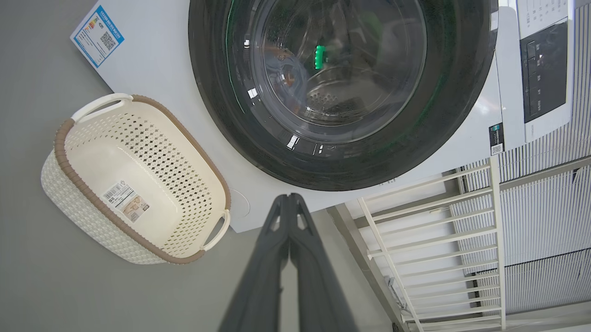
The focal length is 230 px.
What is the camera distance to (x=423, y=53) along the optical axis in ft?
1.164

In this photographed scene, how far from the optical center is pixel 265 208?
578mm

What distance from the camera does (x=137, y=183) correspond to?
0.474m

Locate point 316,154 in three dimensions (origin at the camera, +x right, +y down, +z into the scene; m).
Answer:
(0.045, -0.014, 0.454)

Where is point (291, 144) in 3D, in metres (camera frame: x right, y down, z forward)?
(-0.006, -0.035, 0.455)

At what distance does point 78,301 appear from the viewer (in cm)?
32.5

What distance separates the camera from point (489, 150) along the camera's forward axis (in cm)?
40.6

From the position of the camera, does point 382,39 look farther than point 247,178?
No

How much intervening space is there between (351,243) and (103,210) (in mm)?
1663

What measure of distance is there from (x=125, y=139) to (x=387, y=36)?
0.543 m

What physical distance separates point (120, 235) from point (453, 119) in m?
0.534

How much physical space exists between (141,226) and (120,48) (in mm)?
351

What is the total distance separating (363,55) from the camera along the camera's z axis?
41.4 centimetres

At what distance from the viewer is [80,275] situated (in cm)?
34.0

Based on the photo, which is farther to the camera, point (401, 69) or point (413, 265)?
point (413, 265)

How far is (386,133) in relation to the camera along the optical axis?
41.5 cm

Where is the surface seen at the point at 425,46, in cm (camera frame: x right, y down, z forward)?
(20.6, -18.2, 34.8)

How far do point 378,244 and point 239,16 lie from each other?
1891 millimetres

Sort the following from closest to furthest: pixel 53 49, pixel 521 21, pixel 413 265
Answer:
pixel 521 21 < pixel 53 49 < pixel 413 265

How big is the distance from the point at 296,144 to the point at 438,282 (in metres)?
2.167

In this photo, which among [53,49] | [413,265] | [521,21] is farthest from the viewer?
[413,265]

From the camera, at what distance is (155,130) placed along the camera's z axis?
0.464 m

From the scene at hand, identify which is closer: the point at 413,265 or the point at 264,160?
the point at 264,160
